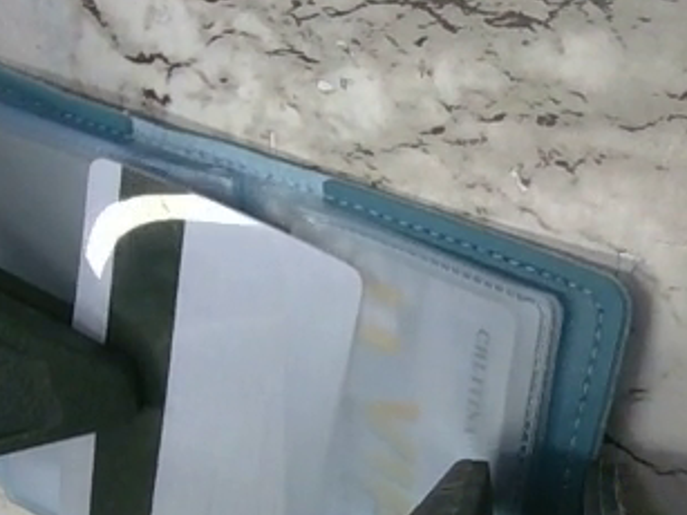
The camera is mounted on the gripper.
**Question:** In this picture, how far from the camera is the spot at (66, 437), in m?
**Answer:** 0.193 m

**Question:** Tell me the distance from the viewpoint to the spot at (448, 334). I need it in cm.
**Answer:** 15.5 cm

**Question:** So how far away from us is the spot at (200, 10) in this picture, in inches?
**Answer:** 7.1 in

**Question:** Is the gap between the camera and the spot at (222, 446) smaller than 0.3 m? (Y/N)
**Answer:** Y

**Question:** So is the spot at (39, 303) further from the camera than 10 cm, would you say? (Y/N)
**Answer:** Y

